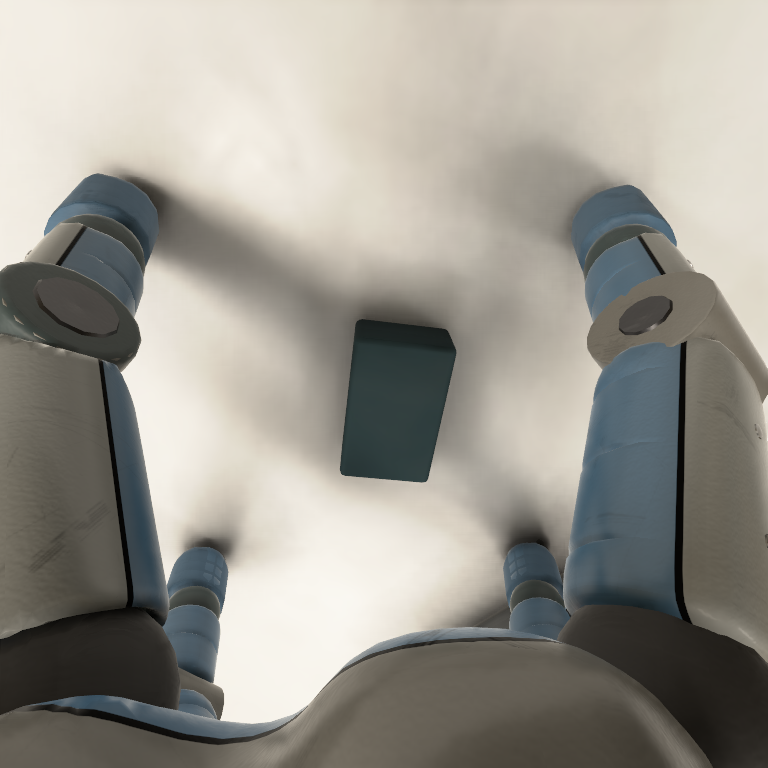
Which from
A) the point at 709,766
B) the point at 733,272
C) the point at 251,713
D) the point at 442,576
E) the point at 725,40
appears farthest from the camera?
the point at 251,713

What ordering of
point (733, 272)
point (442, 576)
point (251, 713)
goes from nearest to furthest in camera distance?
point (733, 272), point (442, 576), point (251, 713)

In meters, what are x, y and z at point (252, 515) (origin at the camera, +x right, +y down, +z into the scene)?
(-0.052, 0.052, 0.180)

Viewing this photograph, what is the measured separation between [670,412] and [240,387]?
0.418 feet

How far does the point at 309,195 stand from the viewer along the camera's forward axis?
0.415 ft

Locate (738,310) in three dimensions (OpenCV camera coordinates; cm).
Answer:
(11.4, -2.4, 14.6)

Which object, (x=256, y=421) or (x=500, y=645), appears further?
(x=256, y=421)

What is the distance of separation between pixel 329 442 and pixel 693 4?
157 mm

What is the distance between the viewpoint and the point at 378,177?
0.409 ft

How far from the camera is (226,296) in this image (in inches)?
5.47

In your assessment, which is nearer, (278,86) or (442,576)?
(278,86)

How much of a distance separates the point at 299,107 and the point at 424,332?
69mm

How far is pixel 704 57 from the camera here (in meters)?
0.114

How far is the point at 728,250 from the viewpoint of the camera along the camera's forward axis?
0.137m

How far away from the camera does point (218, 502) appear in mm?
177

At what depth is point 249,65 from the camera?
112 mm

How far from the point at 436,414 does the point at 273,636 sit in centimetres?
15.1

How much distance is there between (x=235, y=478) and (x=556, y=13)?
170mm

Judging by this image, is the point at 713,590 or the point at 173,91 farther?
the point at 173,91

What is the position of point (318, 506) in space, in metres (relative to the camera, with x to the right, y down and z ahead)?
(-0.026, 0.048, 0.179)

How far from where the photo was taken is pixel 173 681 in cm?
4.9

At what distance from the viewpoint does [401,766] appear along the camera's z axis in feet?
0.085

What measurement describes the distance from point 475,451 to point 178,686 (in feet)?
0.431
